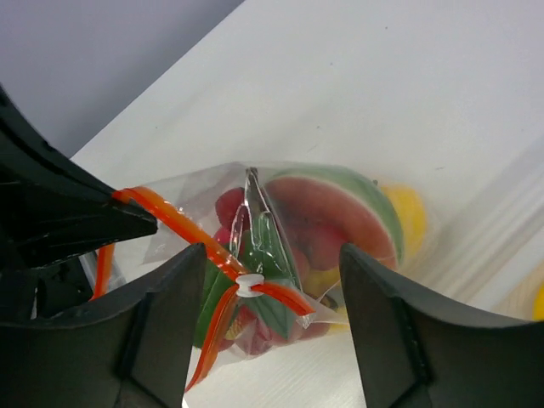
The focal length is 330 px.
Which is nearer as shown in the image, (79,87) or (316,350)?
(316,350)

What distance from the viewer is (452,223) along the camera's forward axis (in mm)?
351

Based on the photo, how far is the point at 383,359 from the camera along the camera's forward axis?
9.1cm

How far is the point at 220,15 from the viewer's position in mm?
635

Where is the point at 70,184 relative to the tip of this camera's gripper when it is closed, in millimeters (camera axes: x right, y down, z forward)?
(-120, -33, 47)

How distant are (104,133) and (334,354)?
0.531 m

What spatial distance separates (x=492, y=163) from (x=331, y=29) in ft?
1.009

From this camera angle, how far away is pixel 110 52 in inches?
22.27

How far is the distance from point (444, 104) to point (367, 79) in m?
0.106

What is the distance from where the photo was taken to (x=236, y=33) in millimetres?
573

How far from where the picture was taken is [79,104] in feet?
1.950

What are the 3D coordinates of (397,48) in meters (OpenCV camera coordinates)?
(0.167, -0.218, 0.453)

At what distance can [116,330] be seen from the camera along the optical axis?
0.218 feet

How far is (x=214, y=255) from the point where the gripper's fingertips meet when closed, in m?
0.055

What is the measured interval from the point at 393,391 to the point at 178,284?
0.069 meters

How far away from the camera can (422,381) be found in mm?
68

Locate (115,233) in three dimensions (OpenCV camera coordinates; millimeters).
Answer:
(-107, 17, 222)

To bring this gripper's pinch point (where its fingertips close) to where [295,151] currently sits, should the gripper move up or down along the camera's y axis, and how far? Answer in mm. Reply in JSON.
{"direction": "up", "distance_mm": 94}

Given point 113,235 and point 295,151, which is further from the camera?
point 295,151

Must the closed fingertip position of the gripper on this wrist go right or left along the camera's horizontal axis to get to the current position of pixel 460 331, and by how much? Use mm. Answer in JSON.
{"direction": "right", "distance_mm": 32}

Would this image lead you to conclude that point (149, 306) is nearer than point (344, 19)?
Yes

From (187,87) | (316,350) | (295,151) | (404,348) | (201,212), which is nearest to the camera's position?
(404,348)

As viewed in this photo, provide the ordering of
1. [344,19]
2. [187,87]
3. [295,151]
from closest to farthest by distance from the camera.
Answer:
[295,151] → [344,19] → [187,87]

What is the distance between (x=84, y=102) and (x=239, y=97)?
301mm

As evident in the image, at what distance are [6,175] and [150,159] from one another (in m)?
0.377

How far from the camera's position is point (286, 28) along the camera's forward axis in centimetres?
53.8

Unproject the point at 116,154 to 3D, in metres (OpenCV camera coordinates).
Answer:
(-0.272, -0.091, 0.565)
